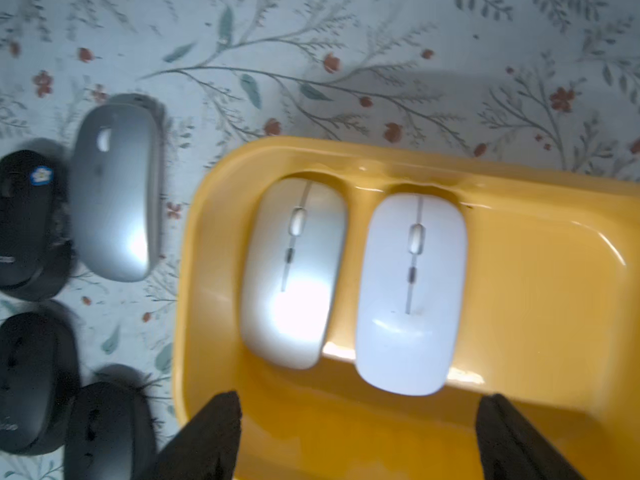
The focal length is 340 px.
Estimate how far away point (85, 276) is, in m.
0.253
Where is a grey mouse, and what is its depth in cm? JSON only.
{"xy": [116, 160], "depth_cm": 22.0}
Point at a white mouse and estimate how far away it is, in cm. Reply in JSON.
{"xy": [414, 261], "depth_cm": 18.6}
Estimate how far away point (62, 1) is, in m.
0.237
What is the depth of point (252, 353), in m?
0.211
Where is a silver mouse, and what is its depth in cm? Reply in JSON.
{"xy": [300, 217], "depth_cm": 19.4}
